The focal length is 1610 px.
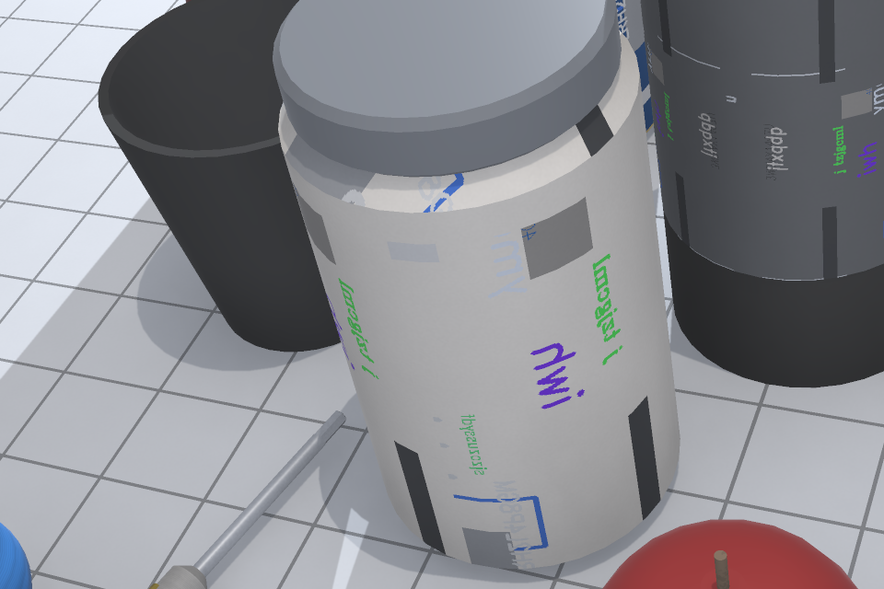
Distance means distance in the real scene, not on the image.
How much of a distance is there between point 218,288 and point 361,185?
0.150 metres

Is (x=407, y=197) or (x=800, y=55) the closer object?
(x=407, y=197)

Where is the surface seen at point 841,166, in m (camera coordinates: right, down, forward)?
(0.095, -0.031, 0.385)

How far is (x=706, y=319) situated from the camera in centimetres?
44.0

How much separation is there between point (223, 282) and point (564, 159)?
0.165 m

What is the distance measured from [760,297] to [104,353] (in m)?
0.203

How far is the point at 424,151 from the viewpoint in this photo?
317 mm

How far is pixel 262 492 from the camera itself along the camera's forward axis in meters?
0.432

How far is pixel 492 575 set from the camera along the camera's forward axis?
0.410 metres

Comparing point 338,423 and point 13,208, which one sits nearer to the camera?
point 338,423

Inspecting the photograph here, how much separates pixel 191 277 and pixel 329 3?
7.28 inches

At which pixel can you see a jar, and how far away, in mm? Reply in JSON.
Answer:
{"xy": [488, 262], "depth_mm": 333}

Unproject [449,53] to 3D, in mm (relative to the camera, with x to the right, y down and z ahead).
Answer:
(2, -49, 328)

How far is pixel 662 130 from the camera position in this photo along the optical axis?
1.348 ft

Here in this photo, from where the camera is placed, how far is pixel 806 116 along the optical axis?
375 mm

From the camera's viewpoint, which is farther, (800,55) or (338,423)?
(338,423)

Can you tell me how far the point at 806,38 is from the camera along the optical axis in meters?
0.360

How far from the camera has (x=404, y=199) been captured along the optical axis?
0.325 m
